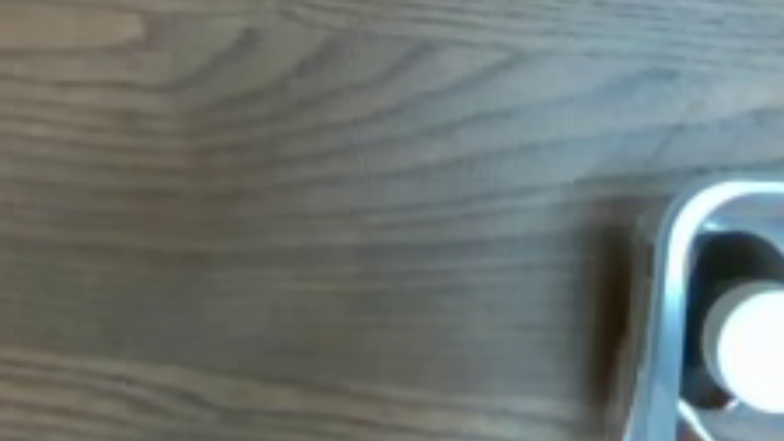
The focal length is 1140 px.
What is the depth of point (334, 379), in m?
0.395
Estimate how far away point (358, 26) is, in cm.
39.8
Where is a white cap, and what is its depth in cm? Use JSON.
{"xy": [764, 334], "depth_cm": 27.7}
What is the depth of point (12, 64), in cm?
40.5
